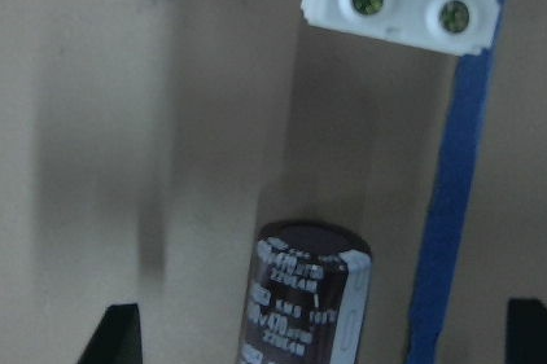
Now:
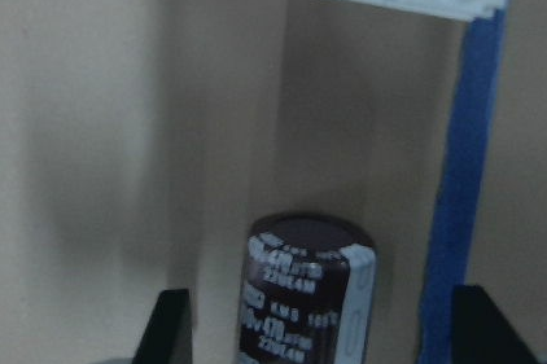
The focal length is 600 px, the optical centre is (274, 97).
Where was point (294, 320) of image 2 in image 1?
[297, 316]
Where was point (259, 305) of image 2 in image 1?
[265, 302]
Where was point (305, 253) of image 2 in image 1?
[308, 256]
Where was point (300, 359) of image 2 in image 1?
[300, 352]
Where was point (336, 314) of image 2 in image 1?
[334, 312]
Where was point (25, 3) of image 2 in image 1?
[62, 22]
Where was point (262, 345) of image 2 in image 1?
[266, 338]
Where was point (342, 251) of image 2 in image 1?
[341, 256]
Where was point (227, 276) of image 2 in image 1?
[234, 276]
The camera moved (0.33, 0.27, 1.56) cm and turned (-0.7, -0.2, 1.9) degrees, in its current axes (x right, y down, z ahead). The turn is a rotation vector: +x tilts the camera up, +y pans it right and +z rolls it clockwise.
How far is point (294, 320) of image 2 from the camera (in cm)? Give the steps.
Match in image 1: (297, 316)
Lens distortion: small
With the camera's turn undone = (297, 316) rotated by (0.7, 0.2, -1.9) degrees = (306, 307)
Shift in y = 307 - 320 = -13 px
Pixels from centre = 307 - 97 = 210 px
Depth = (focal length * move down - pixels from centre * move ahead) / shift = (600 * 0.27 - 210 * 1.56) / (-13) = (162 - 327.6) / (-13) = -165.6 / (-13) = 12.7 cm
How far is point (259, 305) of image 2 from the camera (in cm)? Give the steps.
Match in image 1: (265, 302)
Lens distortion: small
With the camera's turn undone = (265, 302) rotated by (0.7, 0.2, -1.9) degrees = (274, 294)
Shift in x = 274 - 259 = 15 px
Pixels from centre = 274 - 274 = 0 px
Depth = (focal length * move right - pixels from centre * move ahead) / shift = (600 * 0.33 - 0 * 1.56) / 15 = (198 - 0) / 15 = 198 / 15 = 13.2 cm
